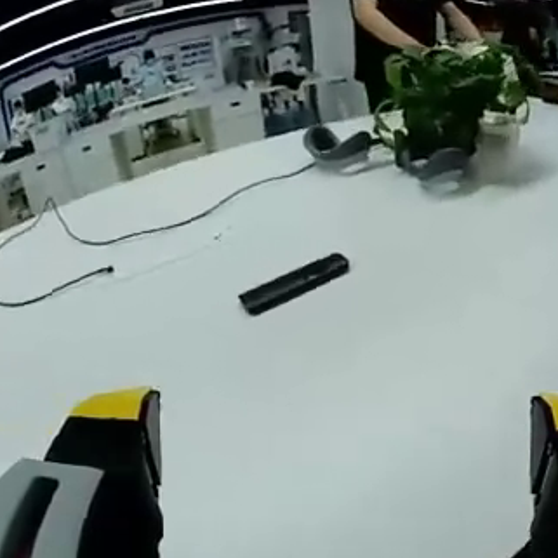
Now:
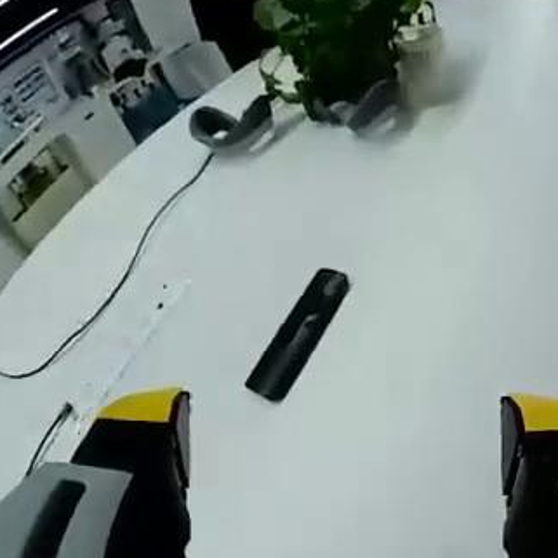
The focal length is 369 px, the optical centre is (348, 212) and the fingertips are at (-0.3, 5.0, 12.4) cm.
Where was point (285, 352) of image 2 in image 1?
[280, 289]
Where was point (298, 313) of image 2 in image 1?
[302, 271]
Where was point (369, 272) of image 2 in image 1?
[372, 266]
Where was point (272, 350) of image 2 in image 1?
[271, 284]
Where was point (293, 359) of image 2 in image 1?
[283, 295]
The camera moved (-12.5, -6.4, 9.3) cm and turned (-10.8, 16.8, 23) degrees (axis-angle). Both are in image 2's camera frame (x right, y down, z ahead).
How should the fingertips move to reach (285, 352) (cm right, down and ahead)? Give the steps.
In image 1: (280, 289)
Lens distortion: small
Without the rotation = (280, 289) rotated by (10.8, -16.8, -23) degrees = (190, 267)
Disparity in x = 190 - 285 = -95 px
Pixels from centre = 190 - 348 = -158 px
Depth = (focal length * move right - pixels from centre * move ahead) / disparity = (369 * (-12.5) - (-158) * 9.3) / (-95) = (-4612.5 - (-1469.4)) / (-95) = -3143.1 / (-95) = 33.1 cm
Right of the camera: about -6.0 cm
Down from the camera: about 13.3 cm
From the fingertips = (right, down, depth) - fingertips = (-6.0, 13.3, 33.1) - (-0.3, 5.0, 12.4) = (-5.7, 8.3, 20.7) cm
Between the fingers? no
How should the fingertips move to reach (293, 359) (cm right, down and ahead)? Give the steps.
In image 1: (283, 295)
Lens distortion: small
Without the rotation = (283, 295) rotated by (10.8, -16.8, -23) degrees = (196, 271)
Disparity in x = 196 - 293 = -97 px
Pixels from centre = 196 - 348 = -152 px
Depth = (focal length * move right - pixels from centre * move ahead) / disparity = (369 * (-12.5) - (-152) * 9.3) / (-97) = (-4612.5 - (-1413.6)) / (-97) = -3198.9 / (-97) = 33.0 cm
Right of the camera: about -5.3 cm
Down from the camera: about 14.0 cm
From the fingertips = (right, down, depth) - fingertips = (-5.3, 14.0, 33.0) - (-0.3, 5.0, 12.4) = (-5.0, 9.0, 20.6) cm
Between the fingers? no
